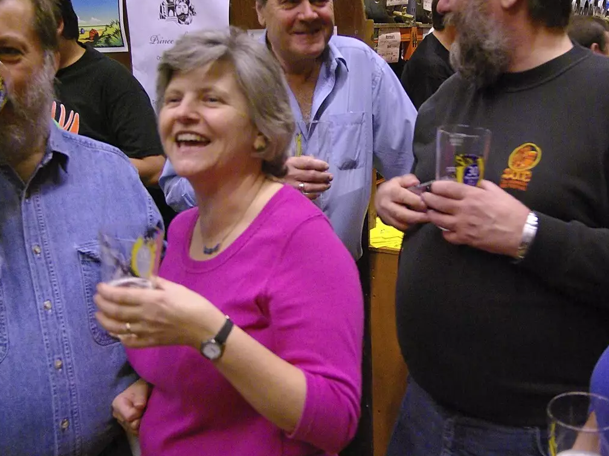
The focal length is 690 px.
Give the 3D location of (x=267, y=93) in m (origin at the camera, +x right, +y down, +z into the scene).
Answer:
(-0.07, -0.26, 1.35)

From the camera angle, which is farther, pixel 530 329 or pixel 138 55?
pixel 138 55

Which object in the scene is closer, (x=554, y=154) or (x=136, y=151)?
(x=554, y=154)

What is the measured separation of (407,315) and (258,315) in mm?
519

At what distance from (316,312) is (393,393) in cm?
166

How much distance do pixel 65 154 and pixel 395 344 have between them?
1.59 m

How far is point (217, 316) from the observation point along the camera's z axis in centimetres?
109

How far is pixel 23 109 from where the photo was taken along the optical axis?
152cm

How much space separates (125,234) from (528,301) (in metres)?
0.92

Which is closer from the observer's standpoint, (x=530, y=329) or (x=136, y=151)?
(x=530, y=329)

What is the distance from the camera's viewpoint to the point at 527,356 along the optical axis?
1.46 metres

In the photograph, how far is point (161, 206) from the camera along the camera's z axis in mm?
3001

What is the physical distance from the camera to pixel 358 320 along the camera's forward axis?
4.23 feet

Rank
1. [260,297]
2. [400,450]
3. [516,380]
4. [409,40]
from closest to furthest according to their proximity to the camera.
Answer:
[260,297], [516,380], [400,450], [409,40]

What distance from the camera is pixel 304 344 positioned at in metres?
1.21

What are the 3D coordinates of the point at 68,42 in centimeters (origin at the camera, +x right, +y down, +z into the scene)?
(-93, -73, 279)

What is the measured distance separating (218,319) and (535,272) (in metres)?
0.71

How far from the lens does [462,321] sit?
152cm

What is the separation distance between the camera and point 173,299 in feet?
3.50

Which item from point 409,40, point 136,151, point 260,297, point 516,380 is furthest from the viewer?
point 409,40

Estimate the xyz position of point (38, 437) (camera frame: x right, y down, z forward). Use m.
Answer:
(-0.54, 0.42, 1.46)

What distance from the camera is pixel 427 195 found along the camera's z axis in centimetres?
149

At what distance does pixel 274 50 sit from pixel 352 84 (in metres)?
0.31
